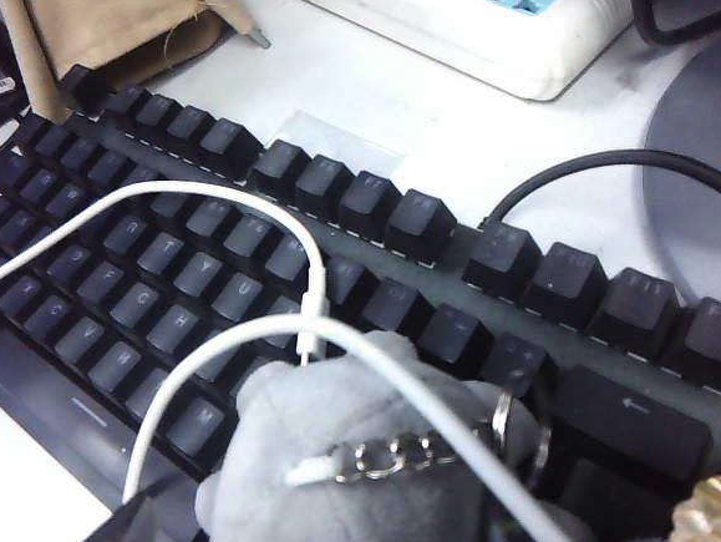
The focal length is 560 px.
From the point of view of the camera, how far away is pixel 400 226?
0.555 ft

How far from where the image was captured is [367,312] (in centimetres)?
16.0

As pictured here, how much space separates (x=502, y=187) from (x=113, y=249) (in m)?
0.147

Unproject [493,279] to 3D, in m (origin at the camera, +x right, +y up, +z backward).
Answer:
(0.037, -0.002, -0.157)

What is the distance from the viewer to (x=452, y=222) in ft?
0.570

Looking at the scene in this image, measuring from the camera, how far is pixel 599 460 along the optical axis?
0.428 ft

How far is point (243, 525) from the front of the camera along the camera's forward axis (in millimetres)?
91

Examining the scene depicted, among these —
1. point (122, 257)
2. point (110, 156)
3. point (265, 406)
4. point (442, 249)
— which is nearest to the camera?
point (265, 406)

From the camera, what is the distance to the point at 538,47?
22.3cm

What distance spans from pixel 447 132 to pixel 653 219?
0.307 ft

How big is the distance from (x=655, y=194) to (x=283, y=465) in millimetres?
164

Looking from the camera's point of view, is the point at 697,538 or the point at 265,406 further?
the point at 265,406

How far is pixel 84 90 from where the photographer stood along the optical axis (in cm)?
25.7

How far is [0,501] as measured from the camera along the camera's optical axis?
20.5 cm

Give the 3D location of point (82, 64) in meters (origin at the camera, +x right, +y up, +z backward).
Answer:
(-0.131, 0.098, -0.272)

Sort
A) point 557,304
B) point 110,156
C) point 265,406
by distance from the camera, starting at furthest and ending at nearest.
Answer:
point 110,156
point 557,304
point 265,406

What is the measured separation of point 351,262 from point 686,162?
98mm

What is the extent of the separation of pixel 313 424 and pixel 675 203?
6.19 inches

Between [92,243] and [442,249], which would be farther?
[92,243]

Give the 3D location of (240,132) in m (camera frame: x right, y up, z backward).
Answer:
(-0.044, 0.051, -0.210)

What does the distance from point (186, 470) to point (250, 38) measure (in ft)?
0.766

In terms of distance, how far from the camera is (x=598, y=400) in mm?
133

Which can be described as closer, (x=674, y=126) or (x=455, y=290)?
(x=455, y=290)
